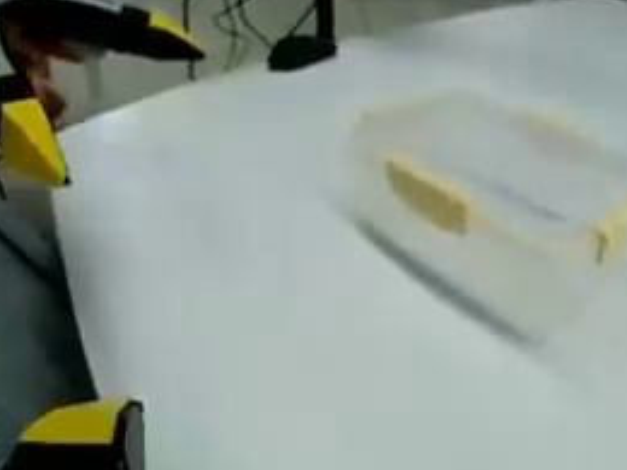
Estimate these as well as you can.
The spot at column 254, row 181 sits 41.9cm from the camera.
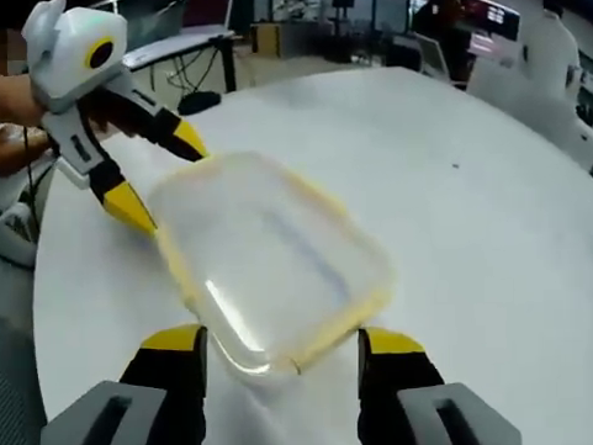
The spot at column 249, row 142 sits 37.7cm from the camera.
